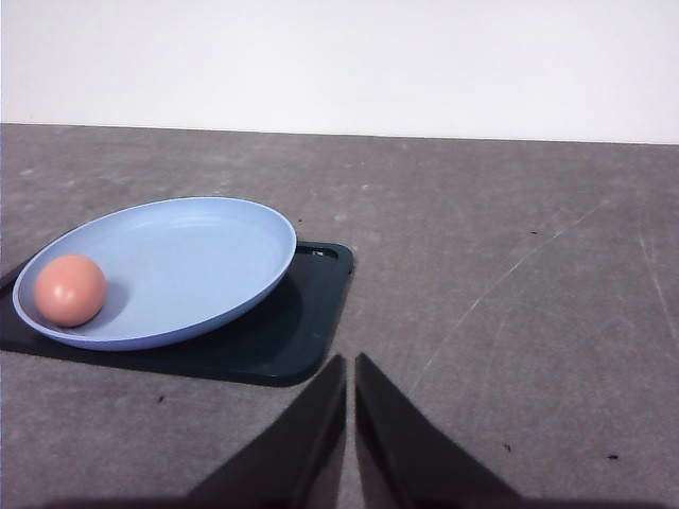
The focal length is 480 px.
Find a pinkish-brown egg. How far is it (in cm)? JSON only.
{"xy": [71, 290], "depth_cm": 31.2}
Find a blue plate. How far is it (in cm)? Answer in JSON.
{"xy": [202, 260], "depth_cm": 39.4}
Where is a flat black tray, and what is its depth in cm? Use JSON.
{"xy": [309, 317], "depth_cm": 33.9}
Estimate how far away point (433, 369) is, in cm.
30.1
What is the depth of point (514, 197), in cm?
52.3
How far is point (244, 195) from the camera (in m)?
0.535
